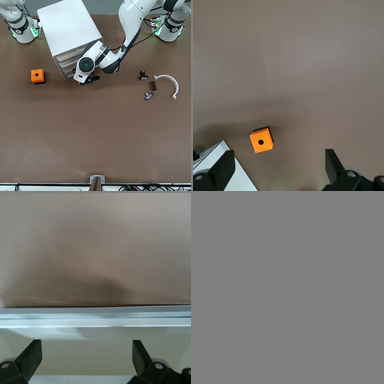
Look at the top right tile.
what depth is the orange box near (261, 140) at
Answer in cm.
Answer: 61 cm.
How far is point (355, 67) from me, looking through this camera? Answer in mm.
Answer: 609 mm.
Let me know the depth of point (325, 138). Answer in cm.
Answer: 66 cm.
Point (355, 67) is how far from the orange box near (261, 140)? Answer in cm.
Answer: 47 cm.
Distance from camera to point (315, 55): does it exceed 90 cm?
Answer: No.
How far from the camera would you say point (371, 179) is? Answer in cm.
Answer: 68 cm.
